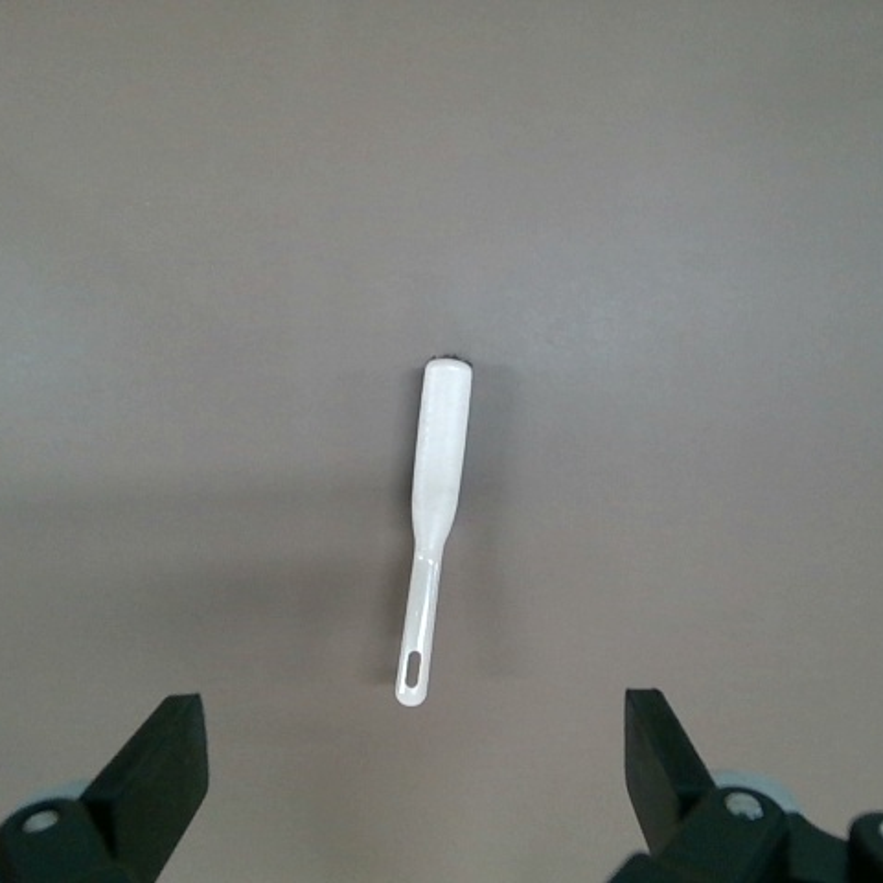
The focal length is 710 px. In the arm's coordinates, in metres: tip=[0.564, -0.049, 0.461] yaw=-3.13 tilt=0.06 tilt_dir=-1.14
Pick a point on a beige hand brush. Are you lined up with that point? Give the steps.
Beige hand brush: pixel (431, 527)
Spot straight below the gripper: (457, 484)
Offset right in the picture ≈ -0.021 m
Offset up in the picture ≈ -0.034 m
Picture right, in the arm's axes = (cos(yaw), sin(yaw)) = (cos(-3.13), sin(-3.13)) = (-1.000, -0.012)
Picture up, in the arm's axes = (-sin(yaw), cos(yaw)) = (0.012, -1.000)
Move = offset right × picture right + offset up × picture up = -0.021 × (-1.000, -0.012) + (-0.034) × (0.012, -1.000) = (0.021, 0.034) m
Target = tip + move = (0.564, -0.049) + (0.021, 0.034) = (0.585, -0.015) m
Length of the move = √(0.021² + 0.034²) = 0.040 m
Lined up (within 0.02 m)? 0.040 ≥ 0.02, so no
